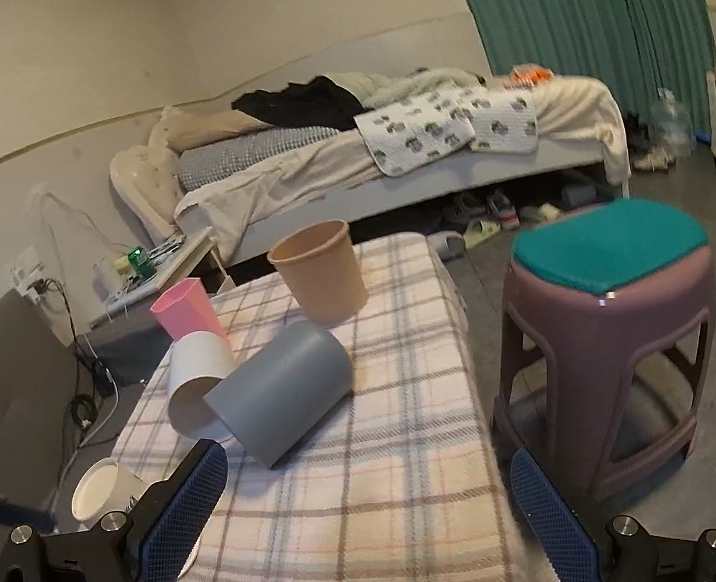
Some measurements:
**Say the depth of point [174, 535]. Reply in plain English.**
The z-distance from the camera to point [174, 535] is 6.6 centimetres.

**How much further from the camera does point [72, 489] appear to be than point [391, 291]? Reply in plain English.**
Relative to the camera, point [72, 489] is deeper than point [391, 291] by 17.6 centimetres.

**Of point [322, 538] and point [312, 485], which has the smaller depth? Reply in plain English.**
Comparing how far point [322, 538] and point [312, 485] are from the camera, the nearer is point [322, 538].

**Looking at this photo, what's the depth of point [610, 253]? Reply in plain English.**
By my estimate, point [610, 253] is 39.7 centimetres from the camera.

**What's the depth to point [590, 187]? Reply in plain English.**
From where the picture was taken, point [590, 187] is about 151.0 centimetres away.

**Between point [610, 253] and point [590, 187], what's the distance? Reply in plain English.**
The real-world distance between point [610, 253] and point [590, 187] is approximately 145.0 centimetres.

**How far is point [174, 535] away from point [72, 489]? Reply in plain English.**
The actual distance between point [174, 535] and point [72, 489] is close to 89.8 centimetres.

